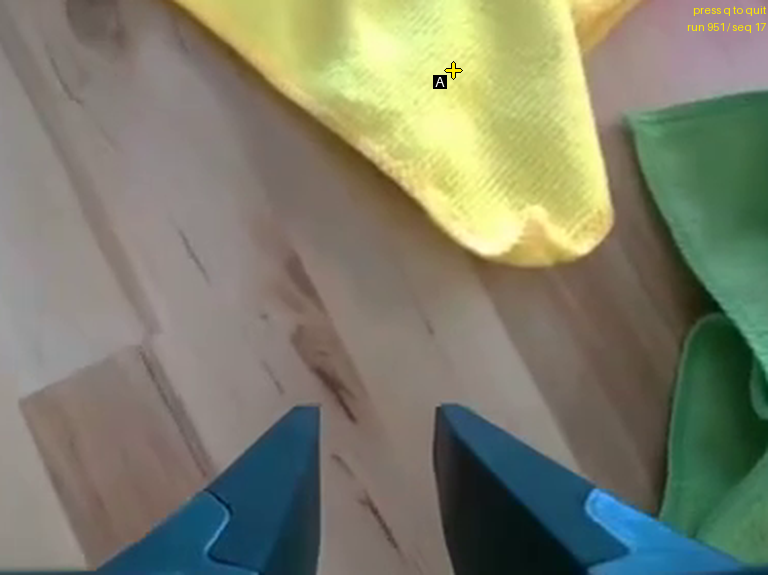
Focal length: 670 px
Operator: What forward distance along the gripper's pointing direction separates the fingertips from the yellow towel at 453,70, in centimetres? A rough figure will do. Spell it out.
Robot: Ten centimetres.
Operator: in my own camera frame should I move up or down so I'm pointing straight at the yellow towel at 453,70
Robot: Up.
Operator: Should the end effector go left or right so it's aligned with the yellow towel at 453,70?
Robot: Right.
